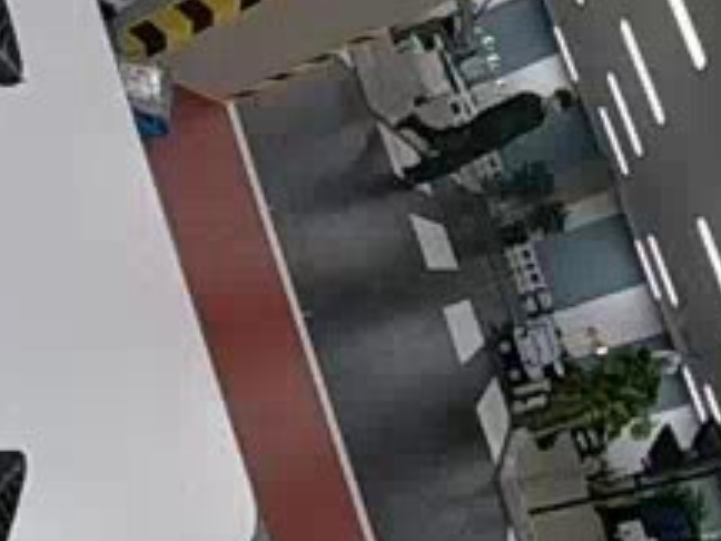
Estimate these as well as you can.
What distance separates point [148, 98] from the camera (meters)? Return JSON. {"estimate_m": 2.282}
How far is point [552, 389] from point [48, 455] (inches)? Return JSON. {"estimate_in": 322.6}
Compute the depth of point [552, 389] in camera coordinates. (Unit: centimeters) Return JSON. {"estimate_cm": 820.3}
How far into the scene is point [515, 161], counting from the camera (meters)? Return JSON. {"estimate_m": 8.539}
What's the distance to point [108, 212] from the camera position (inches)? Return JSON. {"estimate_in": 22.7}
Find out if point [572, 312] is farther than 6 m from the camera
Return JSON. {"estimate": true}
